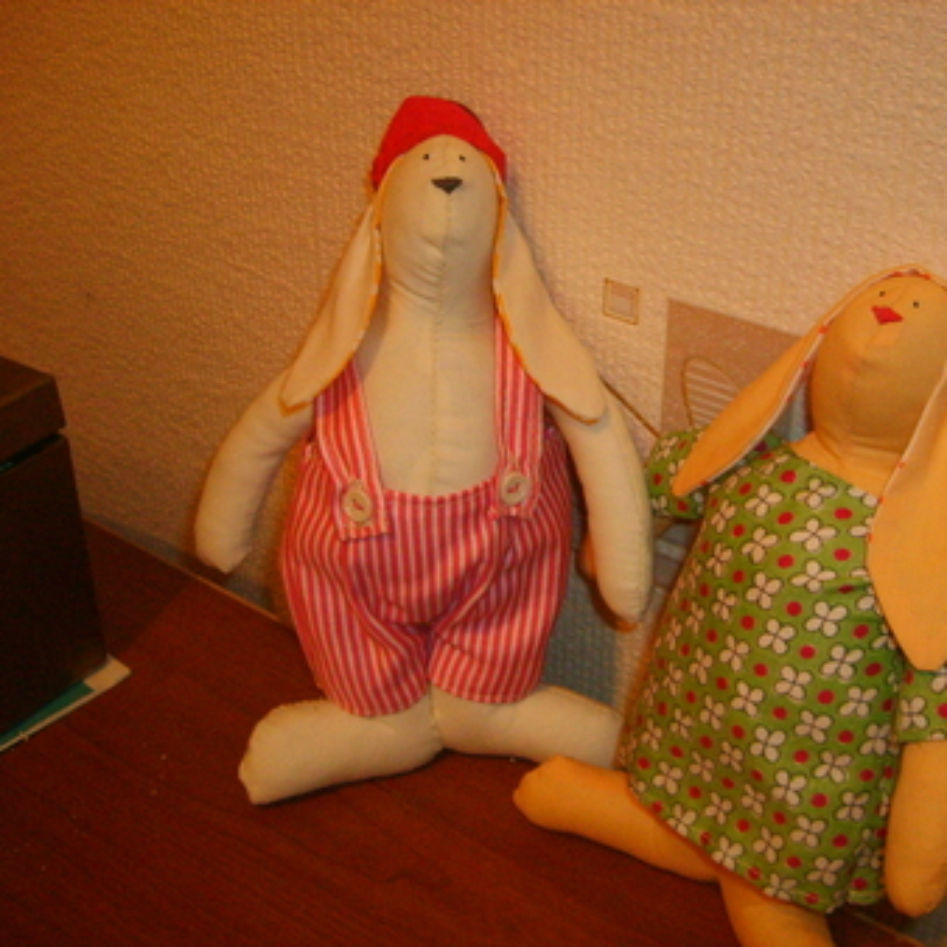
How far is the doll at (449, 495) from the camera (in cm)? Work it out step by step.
Edge pixels: (405, 98), (472, 754)
Actual span ~ 29.7 cm
Span in the image = sqrt((472 - 405)**2 + (754 - 98)**2) = 659 px
Focal length ~ 1280 px
Depth = focal length * actual span / span in the image = 1280 * 29.7 / 659 = 57.7 cm
